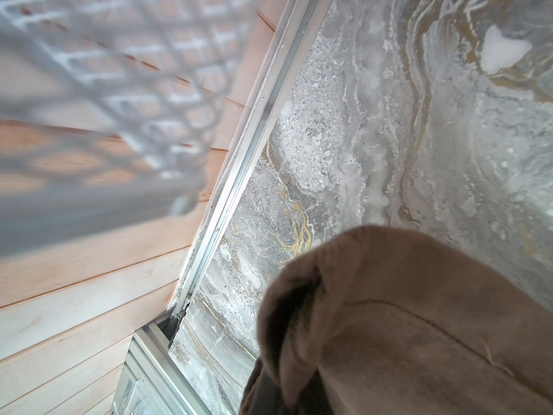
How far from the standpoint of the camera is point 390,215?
151mm

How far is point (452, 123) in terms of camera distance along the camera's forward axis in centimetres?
12.9

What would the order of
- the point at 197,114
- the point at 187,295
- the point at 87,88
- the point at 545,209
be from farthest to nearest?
1. the point at 187,295
2. the point at 197,114
3. the point at 87,88
4. the point at 545,209

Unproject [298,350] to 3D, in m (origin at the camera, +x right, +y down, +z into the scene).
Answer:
(0.008, 0.046, 0.078)

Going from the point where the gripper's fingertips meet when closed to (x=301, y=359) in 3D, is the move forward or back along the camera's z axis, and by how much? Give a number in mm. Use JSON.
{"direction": "back", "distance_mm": 18}

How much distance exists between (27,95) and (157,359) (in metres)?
0.322

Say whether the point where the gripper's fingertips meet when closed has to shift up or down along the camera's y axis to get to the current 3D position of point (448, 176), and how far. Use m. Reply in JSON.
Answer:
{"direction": "up", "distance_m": 0.070}

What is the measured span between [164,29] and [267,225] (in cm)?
14.5

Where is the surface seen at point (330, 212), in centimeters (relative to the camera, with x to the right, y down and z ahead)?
(4.1, 0.4, 17.2)

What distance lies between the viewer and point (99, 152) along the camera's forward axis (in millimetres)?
171

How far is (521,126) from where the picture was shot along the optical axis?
0.114 m

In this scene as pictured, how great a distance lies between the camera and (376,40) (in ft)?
0.471

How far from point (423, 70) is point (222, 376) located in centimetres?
31.6

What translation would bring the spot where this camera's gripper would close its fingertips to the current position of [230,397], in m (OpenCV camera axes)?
(-0.056, 0.145, 0.164)

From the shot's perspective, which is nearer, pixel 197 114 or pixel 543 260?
pixel 543 260

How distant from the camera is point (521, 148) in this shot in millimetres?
115

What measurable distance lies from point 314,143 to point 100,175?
0.160 m

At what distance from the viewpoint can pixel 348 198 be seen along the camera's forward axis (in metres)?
0.164

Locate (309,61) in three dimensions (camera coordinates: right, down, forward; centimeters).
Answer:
(2.4, -9.6, 16.6)

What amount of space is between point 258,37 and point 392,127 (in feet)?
0.488

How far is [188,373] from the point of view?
290 millimetres

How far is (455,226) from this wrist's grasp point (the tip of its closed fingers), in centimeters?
11.9

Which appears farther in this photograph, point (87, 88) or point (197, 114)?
point (197, 114)

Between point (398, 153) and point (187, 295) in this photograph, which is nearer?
point (398, 153)

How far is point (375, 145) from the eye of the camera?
0.494 feet

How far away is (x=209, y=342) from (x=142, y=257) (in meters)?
0.116

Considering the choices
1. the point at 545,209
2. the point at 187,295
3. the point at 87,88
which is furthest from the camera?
the point at 187,295
